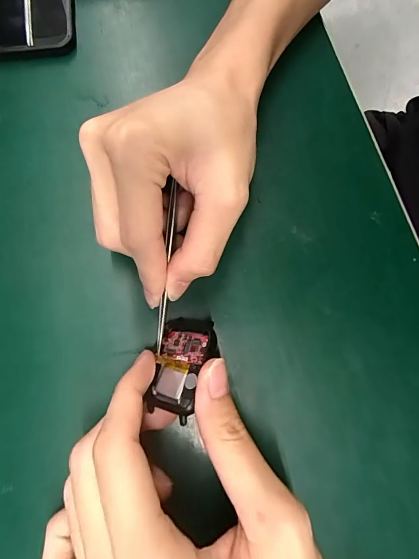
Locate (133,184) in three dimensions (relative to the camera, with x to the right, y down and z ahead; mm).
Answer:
(-34, -45, 145)

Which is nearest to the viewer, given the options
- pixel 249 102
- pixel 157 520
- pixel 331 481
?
pixel 157 520

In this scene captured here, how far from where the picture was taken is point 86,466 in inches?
6.64

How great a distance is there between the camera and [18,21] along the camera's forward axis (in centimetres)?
21.1

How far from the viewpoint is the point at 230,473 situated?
16.8 cm

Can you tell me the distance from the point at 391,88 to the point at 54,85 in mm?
1147

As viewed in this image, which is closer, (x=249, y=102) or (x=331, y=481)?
(x=249, y=102)

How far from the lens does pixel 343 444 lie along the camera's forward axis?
216 mm

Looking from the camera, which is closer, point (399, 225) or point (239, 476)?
point (239, 476)

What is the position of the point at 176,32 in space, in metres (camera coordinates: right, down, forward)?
(-0.027, -0.207, 0.239)

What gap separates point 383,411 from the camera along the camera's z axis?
22.1 cm

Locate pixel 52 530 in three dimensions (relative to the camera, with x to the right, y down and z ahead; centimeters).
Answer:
(-7.6, 11.2, 19.0)

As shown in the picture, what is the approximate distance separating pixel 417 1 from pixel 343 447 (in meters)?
1.490

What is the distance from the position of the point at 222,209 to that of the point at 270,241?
0.066 m

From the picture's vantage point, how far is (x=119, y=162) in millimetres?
139

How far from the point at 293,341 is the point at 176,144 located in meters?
0.135

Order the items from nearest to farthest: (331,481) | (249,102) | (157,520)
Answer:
(157,520) < (249,102) < (331,481)

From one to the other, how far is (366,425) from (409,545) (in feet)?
0.175

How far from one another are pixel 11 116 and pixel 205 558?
0.266 meters

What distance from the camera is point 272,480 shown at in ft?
0.544

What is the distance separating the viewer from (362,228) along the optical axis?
0.229 m

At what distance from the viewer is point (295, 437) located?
0.211 meters

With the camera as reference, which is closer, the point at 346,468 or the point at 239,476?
the point at 239,476
